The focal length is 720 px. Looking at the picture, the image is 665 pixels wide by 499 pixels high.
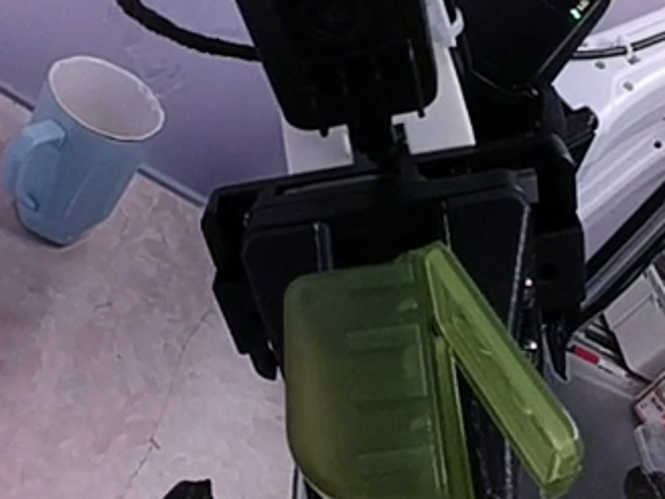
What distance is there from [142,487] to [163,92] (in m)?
0.374

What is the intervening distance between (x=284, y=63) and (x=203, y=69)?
0.509m

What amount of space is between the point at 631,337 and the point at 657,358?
53mm

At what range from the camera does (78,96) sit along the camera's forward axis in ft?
1.467

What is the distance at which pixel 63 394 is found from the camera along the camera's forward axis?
1.331 ft

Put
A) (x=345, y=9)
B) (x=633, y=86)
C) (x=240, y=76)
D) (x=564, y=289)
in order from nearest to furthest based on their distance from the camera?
(x=345, y=9), (x=564, y=289), (x=633, y=86), (x=240, y=76)

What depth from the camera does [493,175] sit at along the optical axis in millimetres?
175

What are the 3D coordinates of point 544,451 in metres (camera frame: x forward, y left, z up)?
(0.090, -0.027, -0.027)

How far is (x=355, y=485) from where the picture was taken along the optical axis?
0.306 ft

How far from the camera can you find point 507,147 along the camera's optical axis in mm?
184

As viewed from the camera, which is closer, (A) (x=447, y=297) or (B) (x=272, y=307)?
(A) (x=447, y=297)

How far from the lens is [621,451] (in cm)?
69.3

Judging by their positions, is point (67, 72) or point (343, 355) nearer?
point (343, 355)

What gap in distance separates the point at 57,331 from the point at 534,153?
34.9 centimetres

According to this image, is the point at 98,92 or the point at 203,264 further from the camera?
the point at 203,264

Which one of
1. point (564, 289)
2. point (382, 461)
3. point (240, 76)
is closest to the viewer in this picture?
point (382, 461)

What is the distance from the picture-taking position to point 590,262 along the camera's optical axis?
2.397 ft

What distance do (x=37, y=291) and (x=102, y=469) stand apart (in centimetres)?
13.0

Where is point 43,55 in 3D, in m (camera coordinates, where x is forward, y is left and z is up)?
(0.620, 0.275, 0.173)

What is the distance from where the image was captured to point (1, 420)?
0.367m

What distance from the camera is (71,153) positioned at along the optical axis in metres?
0.417

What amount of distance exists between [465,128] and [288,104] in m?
0.057

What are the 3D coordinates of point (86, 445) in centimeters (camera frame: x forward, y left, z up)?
(39.0, 14.3, -11.4)
